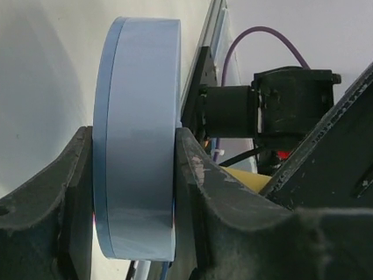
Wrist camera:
| the round pale blue socket at <139, 75> depth | 0.128 m |
| the round pale blue socket at <139, 75> width (real) | 0.026 m |
| physical length of the round pale blue socket at <139, 75> | 0.090 m |
